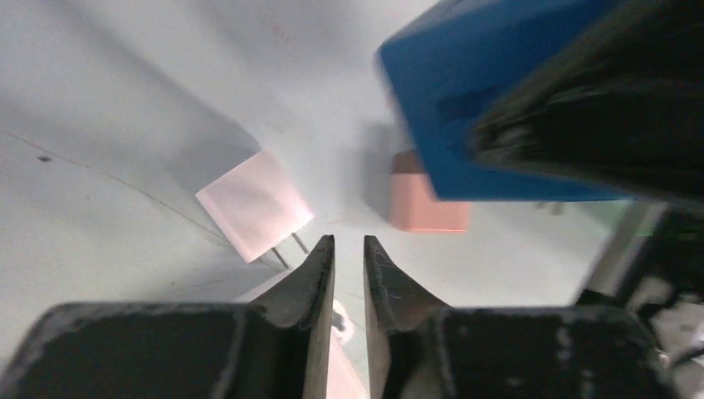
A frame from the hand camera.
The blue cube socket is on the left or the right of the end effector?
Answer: Right, no doubt.
